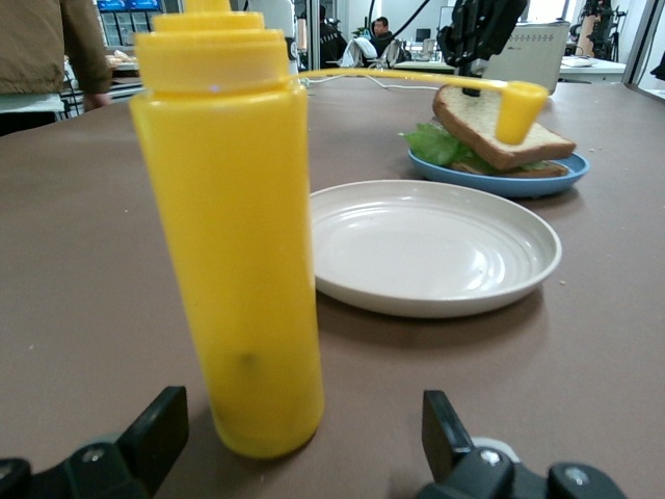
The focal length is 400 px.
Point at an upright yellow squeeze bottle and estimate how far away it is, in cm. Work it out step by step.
Location: (229, 229)
Endpoints: (167, 246), (309, 207)
Size in pixels = √((309 - 167)² + (246 - 207)²) = 147 px
Real size ≈ 4.3 cm
Distance = focal length · real size / size in pixels = 400 · 4.3 / 147 = 11.7 cm
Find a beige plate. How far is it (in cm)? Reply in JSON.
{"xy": [431, 244], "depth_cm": 31.1}
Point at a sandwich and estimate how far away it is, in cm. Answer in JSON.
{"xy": [480, 125], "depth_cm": 42.3}
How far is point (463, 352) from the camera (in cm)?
21.1
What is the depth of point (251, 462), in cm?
15.7
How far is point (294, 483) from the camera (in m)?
0.15
